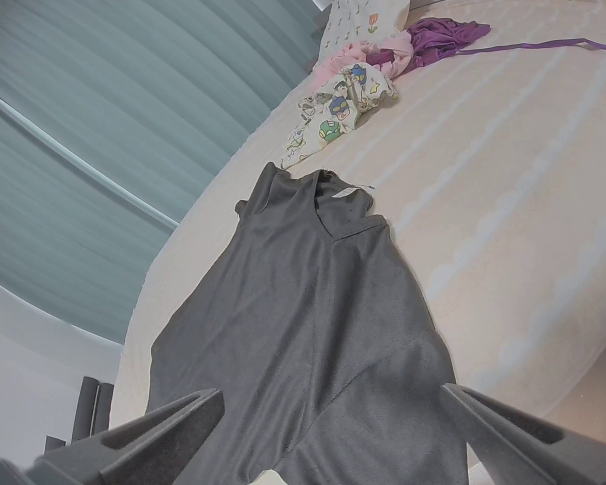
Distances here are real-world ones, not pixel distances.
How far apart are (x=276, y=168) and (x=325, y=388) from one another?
43.5cm

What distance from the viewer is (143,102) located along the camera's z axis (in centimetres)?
127.0

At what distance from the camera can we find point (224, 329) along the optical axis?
1.133 ft

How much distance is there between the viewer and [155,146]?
142.8 centimetres

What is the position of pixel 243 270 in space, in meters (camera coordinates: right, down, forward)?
(-0.101, 0.046, 0.398)

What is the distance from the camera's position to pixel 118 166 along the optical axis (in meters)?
1.390

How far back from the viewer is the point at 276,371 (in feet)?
0.734

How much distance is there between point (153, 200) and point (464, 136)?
1.868 metres

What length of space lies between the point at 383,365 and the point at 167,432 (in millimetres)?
147

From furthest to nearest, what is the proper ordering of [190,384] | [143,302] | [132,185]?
[132,185], [143,302], [190,384]

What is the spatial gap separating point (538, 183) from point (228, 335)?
1.322 ft

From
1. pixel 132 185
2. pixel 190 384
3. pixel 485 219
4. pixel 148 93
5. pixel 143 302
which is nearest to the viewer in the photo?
pixel 485 219

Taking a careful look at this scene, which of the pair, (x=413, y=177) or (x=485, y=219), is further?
(x=413, y=177)

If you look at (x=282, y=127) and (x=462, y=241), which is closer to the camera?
(x=462, y=241)

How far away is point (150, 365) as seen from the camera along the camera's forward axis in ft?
1.771

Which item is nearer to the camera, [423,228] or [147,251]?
[423,228]

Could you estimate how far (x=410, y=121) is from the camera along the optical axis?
316 millimetres

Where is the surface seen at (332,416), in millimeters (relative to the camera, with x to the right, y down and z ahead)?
(21, 135, 156)

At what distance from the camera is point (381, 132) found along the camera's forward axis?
353 mm

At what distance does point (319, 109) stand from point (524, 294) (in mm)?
532

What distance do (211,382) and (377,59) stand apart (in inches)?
26.11

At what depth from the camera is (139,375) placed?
577mm

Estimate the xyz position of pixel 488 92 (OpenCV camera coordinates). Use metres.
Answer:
(0.241, -0.212, 0.239)
